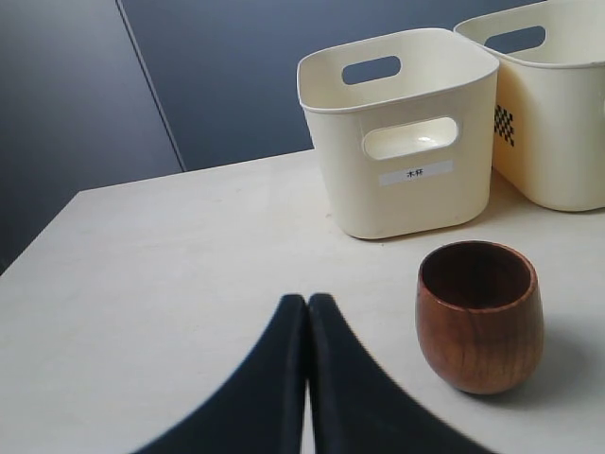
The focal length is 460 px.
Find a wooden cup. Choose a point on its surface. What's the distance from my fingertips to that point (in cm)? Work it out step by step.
Where the fingertips would meet: at (307, 330), depth ~ 12.0 cm
Wooden cup: at (479, 321), depth ~ 26.8 cm
Ahead = object depth - fingertip depth = 26.8 - 12.0 = 14.8 cm
Right of the fingertips ~ 10.1 cm
Down from the fingertips ~ 3.4 cm
Total distance = sqrt(ahead**2 + right**2 + down**2) = sqrt(14.8**2 + 10.1**2 + 3.4**2) = 18.2 cm
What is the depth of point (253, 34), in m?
0.979
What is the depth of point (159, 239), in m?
0.584
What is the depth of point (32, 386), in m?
0.406
